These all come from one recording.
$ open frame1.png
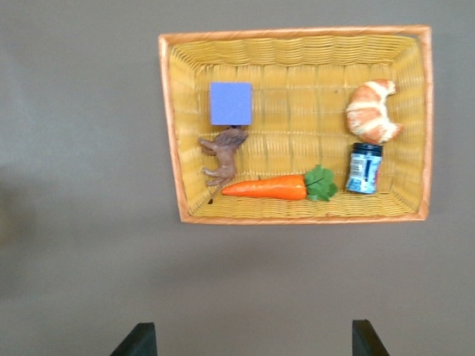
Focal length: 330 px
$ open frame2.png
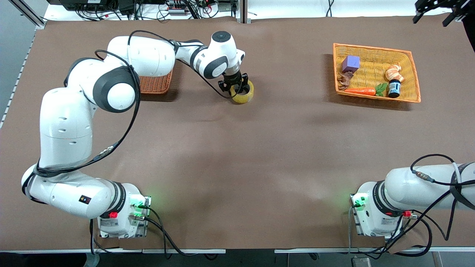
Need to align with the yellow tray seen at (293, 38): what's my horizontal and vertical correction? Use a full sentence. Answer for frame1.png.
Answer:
In the plane normal to the approach direction, the tool must move to align with the yellow tray seen at (293, 38) by 36 millimeters right and 260 millimeters up.
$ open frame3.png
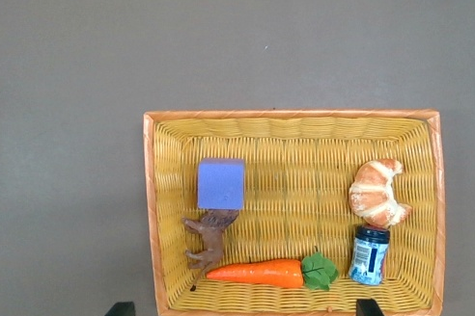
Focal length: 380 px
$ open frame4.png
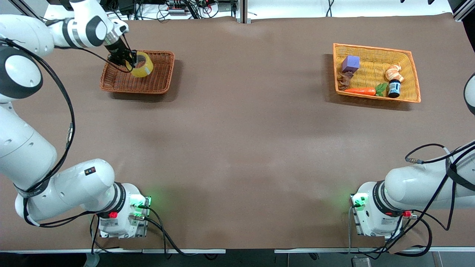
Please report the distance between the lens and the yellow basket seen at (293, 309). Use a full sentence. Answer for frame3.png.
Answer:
From where the picture was taken, the yellow basket seen at (293, 309) is about 519 millimeters away.
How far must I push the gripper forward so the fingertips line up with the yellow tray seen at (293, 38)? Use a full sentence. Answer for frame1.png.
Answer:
Ignoring sideways offset, the yellow tray seen at (293, 38) is ahead of the fingertips along the gripper's pointing direction by 343 millimeters.
